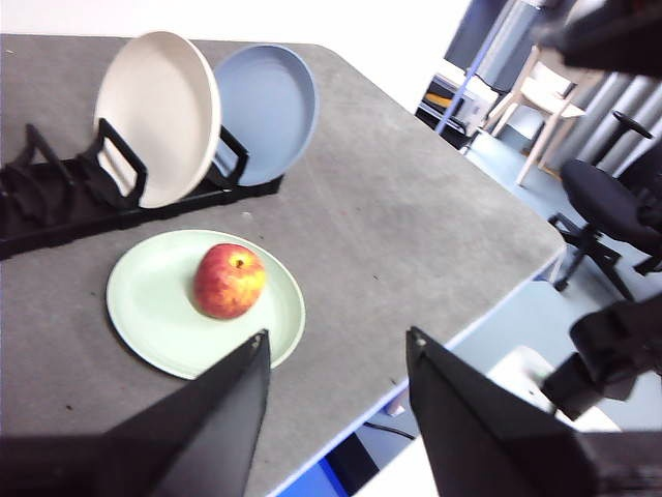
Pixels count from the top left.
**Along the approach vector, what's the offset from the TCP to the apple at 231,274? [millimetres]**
about 317 mm

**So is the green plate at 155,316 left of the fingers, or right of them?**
left

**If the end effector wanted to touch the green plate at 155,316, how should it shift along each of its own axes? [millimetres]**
left by 185 mm, then down by 159 mm, then forward by 308 mm

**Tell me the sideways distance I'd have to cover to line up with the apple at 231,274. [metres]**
left by 0.108 m

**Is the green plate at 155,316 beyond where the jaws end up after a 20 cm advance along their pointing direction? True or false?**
true

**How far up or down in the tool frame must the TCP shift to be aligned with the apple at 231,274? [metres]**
down by 0.118 m

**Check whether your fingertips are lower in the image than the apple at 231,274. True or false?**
true

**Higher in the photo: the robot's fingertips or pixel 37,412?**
the robot's fingertips

